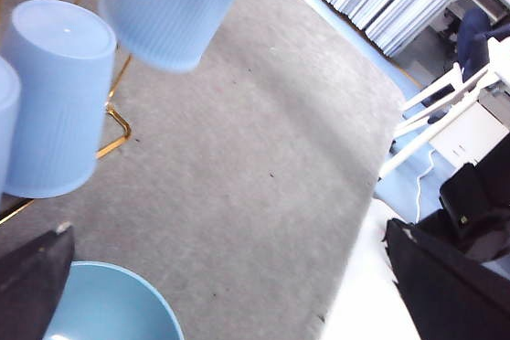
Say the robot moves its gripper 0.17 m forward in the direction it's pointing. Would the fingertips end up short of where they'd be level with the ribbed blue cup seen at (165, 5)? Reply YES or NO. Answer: NO
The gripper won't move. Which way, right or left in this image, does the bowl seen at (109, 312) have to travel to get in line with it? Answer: right
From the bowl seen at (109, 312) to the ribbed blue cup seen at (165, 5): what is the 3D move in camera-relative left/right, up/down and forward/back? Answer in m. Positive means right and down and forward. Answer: [0.049, -0.178, -0.075]
